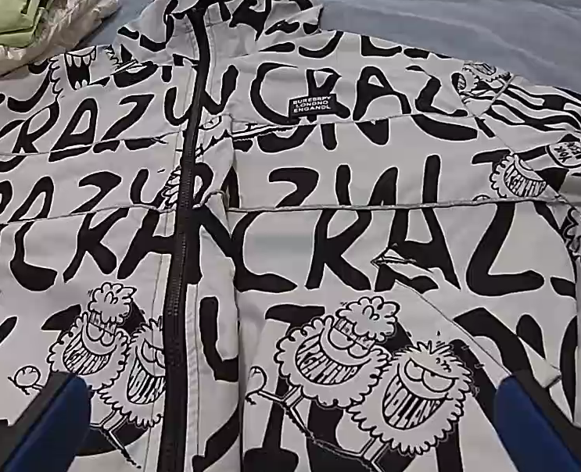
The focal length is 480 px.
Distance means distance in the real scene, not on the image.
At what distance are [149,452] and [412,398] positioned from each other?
131 mm

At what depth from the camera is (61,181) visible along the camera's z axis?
39.8 centimetres

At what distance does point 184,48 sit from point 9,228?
0.302m

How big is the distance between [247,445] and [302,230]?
0.553 feet

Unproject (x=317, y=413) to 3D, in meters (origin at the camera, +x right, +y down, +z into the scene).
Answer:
(0.012, 0.083, 0.212)

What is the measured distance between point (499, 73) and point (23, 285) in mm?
484

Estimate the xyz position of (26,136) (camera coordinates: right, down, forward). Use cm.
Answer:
(-27.7, -10.5, 44.0)

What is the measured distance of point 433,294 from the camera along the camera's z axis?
0.884ft

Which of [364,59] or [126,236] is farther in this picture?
[364,59]

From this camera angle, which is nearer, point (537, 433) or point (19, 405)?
point (537, 433)

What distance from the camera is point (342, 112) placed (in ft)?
1.402

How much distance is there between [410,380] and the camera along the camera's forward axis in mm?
224

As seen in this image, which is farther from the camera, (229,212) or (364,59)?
(364,59)

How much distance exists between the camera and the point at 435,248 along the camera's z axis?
307mm

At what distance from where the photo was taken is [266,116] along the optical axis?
434 millimetres

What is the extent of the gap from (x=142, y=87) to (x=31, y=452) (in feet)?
1.562

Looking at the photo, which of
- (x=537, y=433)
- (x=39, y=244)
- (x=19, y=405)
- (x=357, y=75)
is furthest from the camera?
(x=357, y=75)

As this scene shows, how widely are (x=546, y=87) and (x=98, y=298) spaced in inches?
18.01

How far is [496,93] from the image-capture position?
42.2cm

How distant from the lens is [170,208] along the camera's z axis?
0.356m

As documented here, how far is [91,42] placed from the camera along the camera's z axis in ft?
1.965

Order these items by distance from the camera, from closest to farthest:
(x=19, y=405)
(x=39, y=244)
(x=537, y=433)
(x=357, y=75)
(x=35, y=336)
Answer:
(x=537, y=433)
(x=19, y=405)
(x=35, y=336)
(x=39, y=244)
(x=357, y=75)

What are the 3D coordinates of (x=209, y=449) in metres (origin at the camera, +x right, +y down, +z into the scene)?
(-0.037, 0.098, 0.201)
